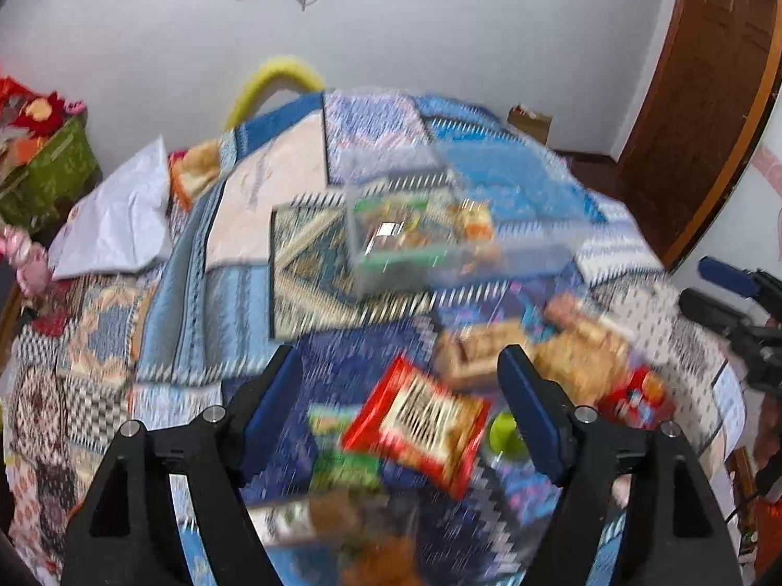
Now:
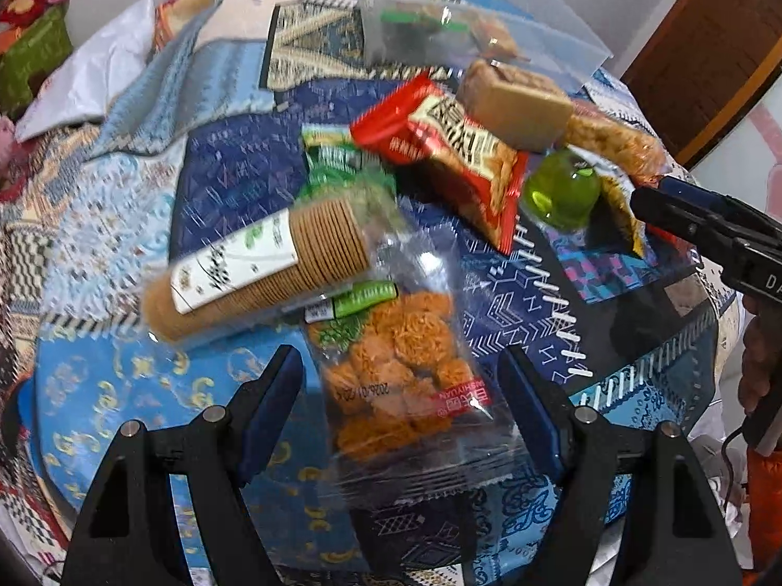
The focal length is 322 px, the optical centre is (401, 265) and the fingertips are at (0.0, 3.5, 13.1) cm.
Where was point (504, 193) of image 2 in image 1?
[460, 458]
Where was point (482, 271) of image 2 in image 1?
[439, 516]
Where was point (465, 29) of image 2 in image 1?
[443, 259]
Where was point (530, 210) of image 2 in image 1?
[489, 451]
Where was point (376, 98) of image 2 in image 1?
[365, 360]
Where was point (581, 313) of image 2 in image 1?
[515, 530]
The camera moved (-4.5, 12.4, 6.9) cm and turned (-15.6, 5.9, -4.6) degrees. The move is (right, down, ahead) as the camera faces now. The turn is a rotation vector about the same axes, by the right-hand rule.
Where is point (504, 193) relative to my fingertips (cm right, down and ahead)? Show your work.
In image 1: (460, 458)
Lens distortion: too large to triangulate
Depth by eye ≈ 16.4 cm
Right of the camera ≈ 5.5 cm
Down from the camera ≈ -3.9 cm
Offset = (right, down, depth) − fingertips = (5.5, -3.9, 16.4) − (0.0, 3.5, 13.1) = (5.5, -7.4, 3.3) cm
Is that point where the fingertips would close? no
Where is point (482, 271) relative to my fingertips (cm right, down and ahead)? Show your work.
In image 1: (439, 516)
Lens distortion: too large to triangulate
Depth by eye ≈ 15.3 cm
Right of the camera = (x − centre x) × depth / focal length = (482 − 401) × 15.3 / 322 = 3.8 cm
Down from the camera = (y − centre y) × depth / focal length = (271 − 265) × 15.3 / 322 = 0.3 cm
Offset = (right, down, depth) − fingertips = (3.8, 0.3, 15.3) − (0.0, 3.5, 13.1) = (3.8, -3.2, 2.2) cm
Is that point where the fingertips would close? no
